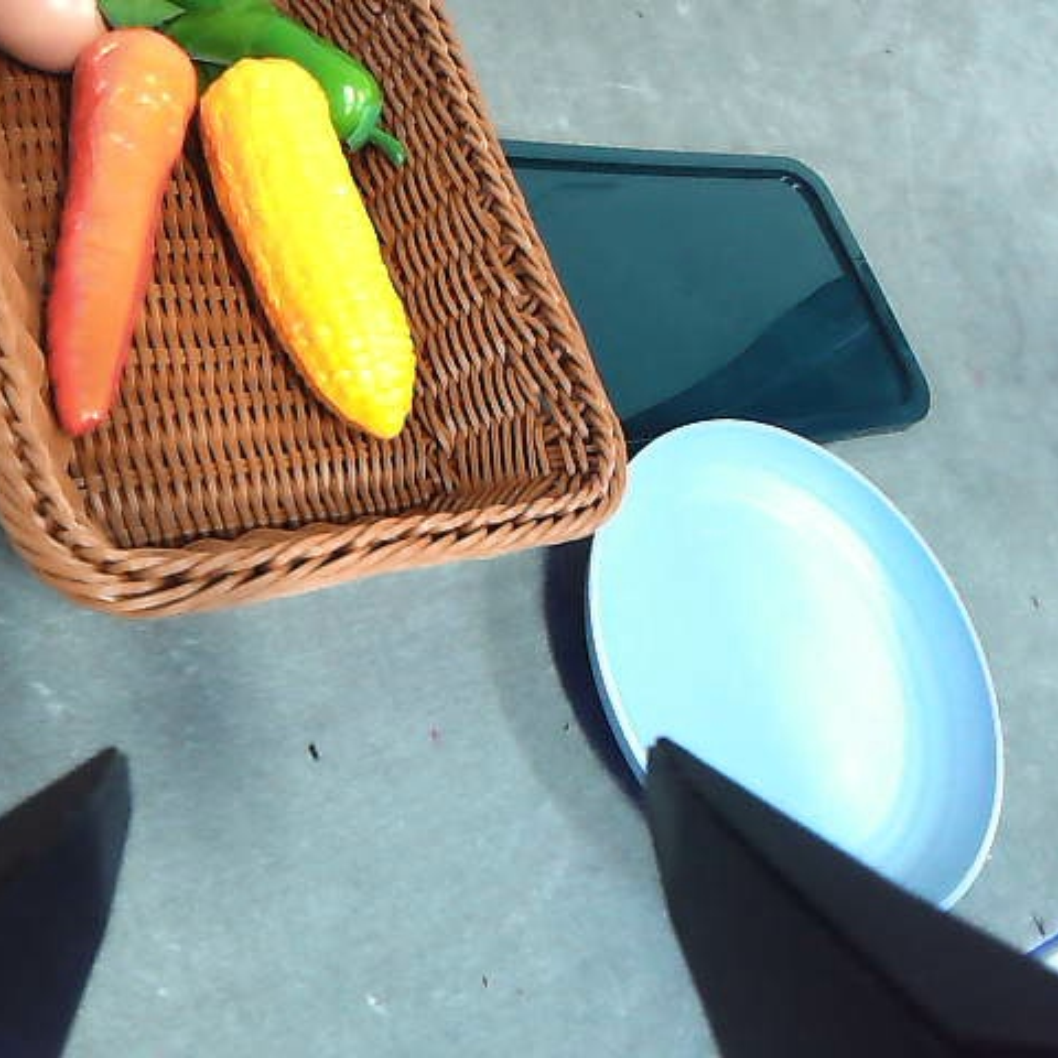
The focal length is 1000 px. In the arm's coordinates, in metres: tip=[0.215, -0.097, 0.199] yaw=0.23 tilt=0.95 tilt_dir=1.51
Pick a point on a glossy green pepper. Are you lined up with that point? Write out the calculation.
Glossy green pepper: at (276, 38)
Going straight down, the gripper lands at: (137, 965)
Error right in the image ≈ 0.000 m
Error up in the image ≈ 0.305 m
Image right, in the arm's axes = (cos(yaw), sin(yaw)) = (cos(0.23), sin(0.23)) = (0.974, 0.228)
Image up, in the arm's axes = (-sin(yaw), cos(yaw)) = (-0.228, 0.974)
Move = error right · image right + error up · image up = 0.000 · (0.974, 0.228) + 0.305 · (-0.228, 0.974) = (-0.070, 0.297) m
Target = tip + move = (0.215, -0.097) + (-0.070, 0.297) = (0.145, 0.200) m
Distance to move = √((-0.070)² + 0.297²) = 0.305 m
Lined up (within 0.02 m)? 0.305 ≥ 0.02, so no
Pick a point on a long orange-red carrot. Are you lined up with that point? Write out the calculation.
Long orange-red carrot: at (111, 208)
Going straight down, the gripper lands at: (137, 965)
Error right in the image ≈ -0.045 m
Error up in the image ≈ 0.206 m
Image right, in the arm's axes = (cos(yaw), sin(yaw)) = (cos(0.23), sin(0.23)) = (0.974, 0.228)
Image up, in the arm's axes = (-sin(yaw), cos(yaw)) = (-0.228, 0.974)
Move = error right · image right + error up · image up = -0.045 · (0.974, 0.228) + 0.206 · (-0.228, 0.974) = (-0.091, 0.190) m
Target = tip + move = (0.215, -0.097) + (-0.091, 0.190) = (0.124, 0.093) m
Distance to move = √((-0.091)² + 0.190²) = 0.211 m
Lined up (within 0.02 m)? 0.211 ≥ 0.02, so no
